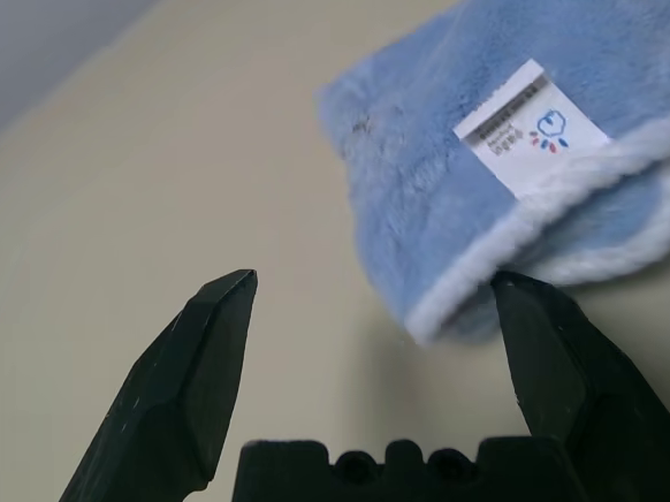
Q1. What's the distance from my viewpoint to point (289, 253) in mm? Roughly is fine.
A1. 234 mm

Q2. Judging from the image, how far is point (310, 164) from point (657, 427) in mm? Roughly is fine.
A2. 227 mm

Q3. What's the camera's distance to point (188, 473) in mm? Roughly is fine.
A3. 83 mm

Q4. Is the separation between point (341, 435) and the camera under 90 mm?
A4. No

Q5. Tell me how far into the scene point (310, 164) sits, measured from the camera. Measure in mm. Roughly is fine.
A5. 272 mm

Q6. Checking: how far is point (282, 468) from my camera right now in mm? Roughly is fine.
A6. 62 mm

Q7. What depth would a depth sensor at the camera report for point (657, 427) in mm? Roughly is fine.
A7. 69 mm

